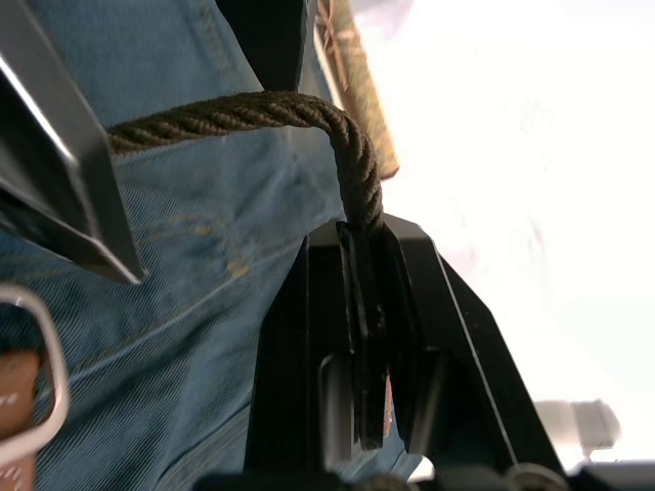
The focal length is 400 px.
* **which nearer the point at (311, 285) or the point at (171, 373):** The point at (311, 285)
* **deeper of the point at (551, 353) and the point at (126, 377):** The point at (551, 353)
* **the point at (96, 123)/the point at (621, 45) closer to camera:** The point at (96, 123)
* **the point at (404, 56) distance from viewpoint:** 608 mm
